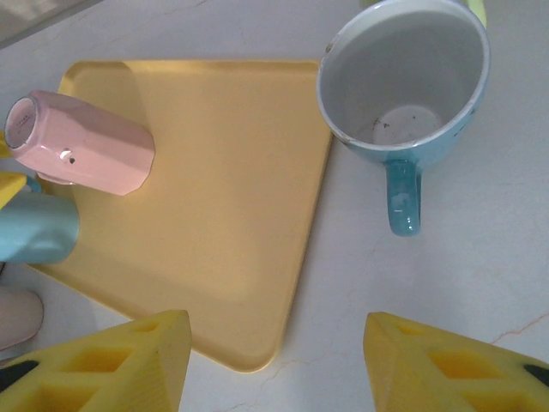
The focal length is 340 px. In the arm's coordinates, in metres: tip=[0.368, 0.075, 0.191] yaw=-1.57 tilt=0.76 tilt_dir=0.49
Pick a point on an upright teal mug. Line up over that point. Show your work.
Upright teal mug: pixel (403, 77)
Spot straight below the gripper: (371, 292)
Error right in the image ≈ 0.033 m
Error up in the image ≈ 0.143 m
Image right, in the arm's axes = (cos(yaw), sin(yaw)) = (cos(-1.57), sin(-1.57)) = (0.001, -1.000)
Image up, in the arm's axes = (-sin(yaw), cos(yaw)) = (1.000, 0.001)
Move = error right * image right + error up * image up = 0.033 * (0.001, -1.000) + 0.143 * (1.000, 0.001) = (0.143, -0.033) m
Target = tip + move = (0.368, 0.075) + (0.143, -0.033) = (0.511, 0.042) m
Distance to move = sqrt(0.143^2 + (-0.033)^2) = 0.147 m
Lined up to begin with (within 0.02 m)? 0.147 >= 0.02, so no
